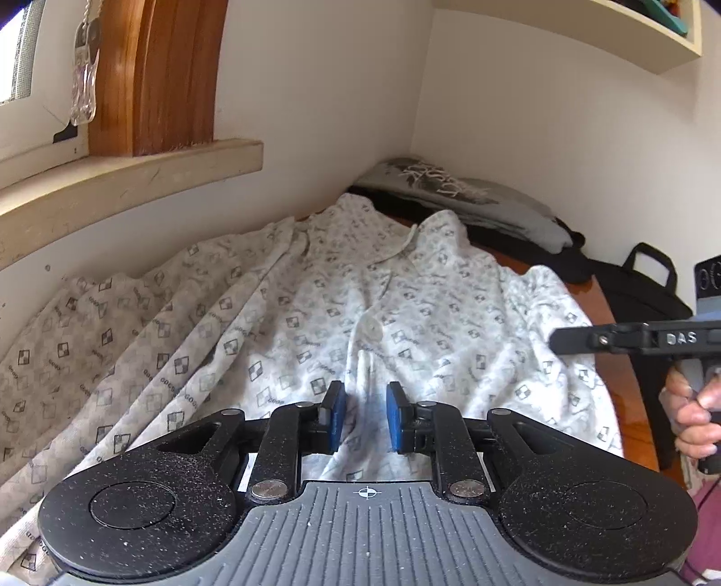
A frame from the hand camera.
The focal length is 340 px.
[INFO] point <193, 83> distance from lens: 189 mm.
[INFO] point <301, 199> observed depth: 409 mm.
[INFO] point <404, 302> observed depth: 282 mm.
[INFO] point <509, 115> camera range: 591 mm.
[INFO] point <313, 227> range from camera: 358 mm.
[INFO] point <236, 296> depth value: 219 mm.
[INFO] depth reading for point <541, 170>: 616 mm.
